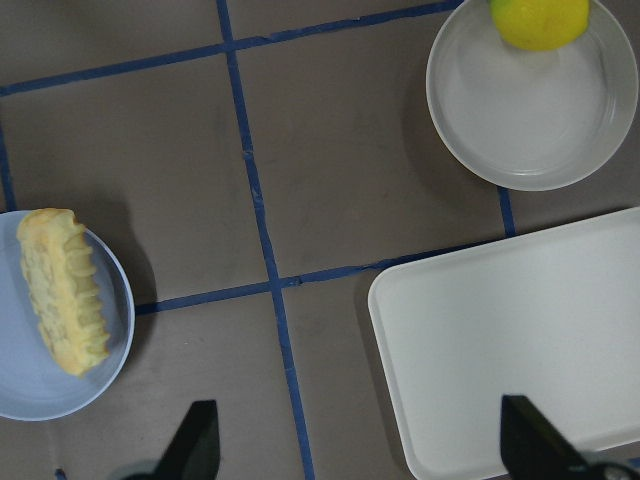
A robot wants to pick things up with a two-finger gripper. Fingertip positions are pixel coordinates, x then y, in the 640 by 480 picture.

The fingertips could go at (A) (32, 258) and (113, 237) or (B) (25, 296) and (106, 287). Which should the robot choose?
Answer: B

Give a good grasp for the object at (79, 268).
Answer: [[21, 299], [111, 287]]

